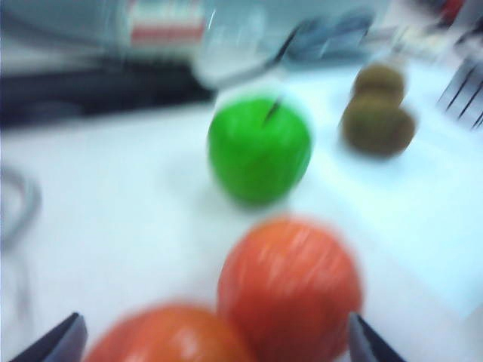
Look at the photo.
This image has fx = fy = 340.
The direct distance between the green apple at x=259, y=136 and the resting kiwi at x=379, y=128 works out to 5.6 inches.
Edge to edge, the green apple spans 2.9 inches.
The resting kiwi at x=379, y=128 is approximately 2.7 inches in width.
